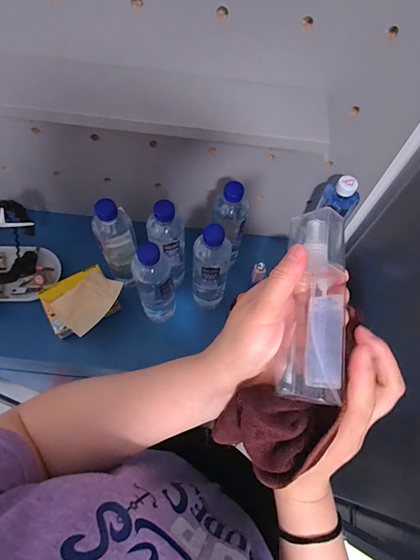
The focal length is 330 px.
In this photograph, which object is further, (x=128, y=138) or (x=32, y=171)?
(x=32, y=171)

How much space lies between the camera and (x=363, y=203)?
65.0 centimetres

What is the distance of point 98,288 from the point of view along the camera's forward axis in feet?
2.054

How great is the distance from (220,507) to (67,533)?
184mm

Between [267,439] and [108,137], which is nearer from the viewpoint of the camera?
[267,439]

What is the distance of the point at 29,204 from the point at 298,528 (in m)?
0.783

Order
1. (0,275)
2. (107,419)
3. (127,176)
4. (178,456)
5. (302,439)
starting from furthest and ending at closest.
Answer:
(127,176), (0,275), (178,456), (107,419), (302,439)

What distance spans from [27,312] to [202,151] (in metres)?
0.490

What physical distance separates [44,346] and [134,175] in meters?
0.420

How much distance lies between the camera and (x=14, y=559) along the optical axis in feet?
0.596

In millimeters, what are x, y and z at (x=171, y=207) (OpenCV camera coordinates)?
(-60, -111, 510)

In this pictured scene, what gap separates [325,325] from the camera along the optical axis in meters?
0.256

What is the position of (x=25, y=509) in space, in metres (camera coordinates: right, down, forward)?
(-0.120, 0.149, 0.215)

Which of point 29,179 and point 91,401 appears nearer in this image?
point 91,401

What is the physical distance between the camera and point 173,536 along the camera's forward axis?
0.781ft

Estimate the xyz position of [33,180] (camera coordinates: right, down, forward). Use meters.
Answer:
(-0.370, -0.207, 0.697)

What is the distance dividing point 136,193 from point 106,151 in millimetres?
102

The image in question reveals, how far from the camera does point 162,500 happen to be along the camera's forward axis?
26.7 cm

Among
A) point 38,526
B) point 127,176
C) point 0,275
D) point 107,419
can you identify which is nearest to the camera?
point 38,526

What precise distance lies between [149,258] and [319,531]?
0.365 metres

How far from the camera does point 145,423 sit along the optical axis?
290 mm

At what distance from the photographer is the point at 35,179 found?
69.2cm

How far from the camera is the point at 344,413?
0.728 feet
